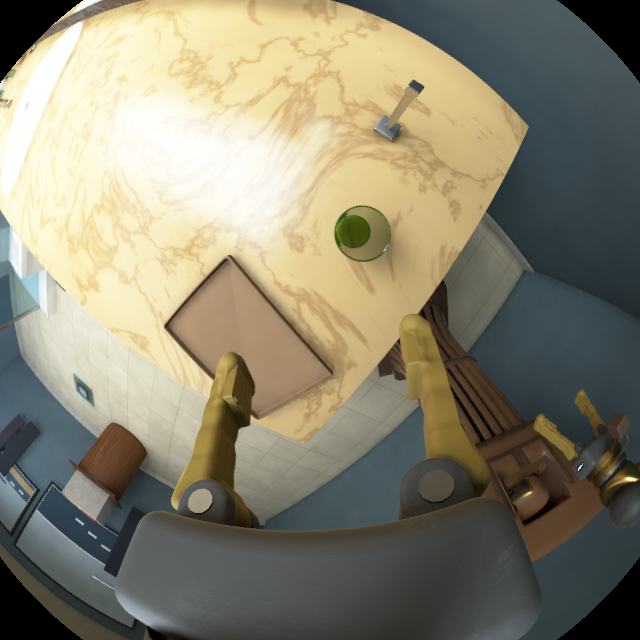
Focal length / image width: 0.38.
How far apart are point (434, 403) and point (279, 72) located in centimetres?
50.4

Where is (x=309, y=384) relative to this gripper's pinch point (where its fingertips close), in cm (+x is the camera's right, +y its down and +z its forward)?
(-2.3, 11.1, 34.4)

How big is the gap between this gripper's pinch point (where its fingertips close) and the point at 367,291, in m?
0.291

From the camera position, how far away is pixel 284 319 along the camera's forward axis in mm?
417

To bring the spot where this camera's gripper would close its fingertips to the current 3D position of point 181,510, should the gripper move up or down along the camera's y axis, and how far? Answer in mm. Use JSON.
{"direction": "down", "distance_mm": 35}

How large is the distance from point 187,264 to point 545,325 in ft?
5.333

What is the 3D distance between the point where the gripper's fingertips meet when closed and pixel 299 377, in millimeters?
354

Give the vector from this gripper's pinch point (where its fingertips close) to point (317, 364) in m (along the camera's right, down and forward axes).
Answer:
(-0.006, 0.065, 0.325)

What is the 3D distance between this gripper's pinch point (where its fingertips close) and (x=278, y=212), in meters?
0.304

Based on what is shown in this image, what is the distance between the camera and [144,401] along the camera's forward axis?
180.1 cm

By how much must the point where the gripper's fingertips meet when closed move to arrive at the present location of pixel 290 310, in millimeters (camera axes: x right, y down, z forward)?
(-53, -38, 288)

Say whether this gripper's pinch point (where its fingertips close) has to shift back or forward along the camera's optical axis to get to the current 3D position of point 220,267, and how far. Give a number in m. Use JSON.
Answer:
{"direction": "forward", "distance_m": 0.256}

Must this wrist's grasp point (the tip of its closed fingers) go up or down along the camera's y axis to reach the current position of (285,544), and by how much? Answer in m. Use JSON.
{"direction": "down", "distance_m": 0.020}

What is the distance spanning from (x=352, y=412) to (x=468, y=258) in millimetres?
1342

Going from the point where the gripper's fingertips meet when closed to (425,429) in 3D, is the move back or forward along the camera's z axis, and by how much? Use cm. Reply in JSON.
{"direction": "back", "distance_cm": 6.4}

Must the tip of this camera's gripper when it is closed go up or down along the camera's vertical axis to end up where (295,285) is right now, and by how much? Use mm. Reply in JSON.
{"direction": "up", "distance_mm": 79}

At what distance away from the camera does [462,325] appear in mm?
1410

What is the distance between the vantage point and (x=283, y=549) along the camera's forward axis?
0.094ft

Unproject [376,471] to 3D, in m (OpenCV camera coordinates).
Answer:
(0.455, 1.221, 1.633)

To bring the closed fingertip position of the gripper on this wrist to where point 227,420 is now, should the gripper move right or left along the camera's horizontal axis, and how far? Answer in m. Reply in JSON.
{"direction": "left", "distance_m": 0.042}
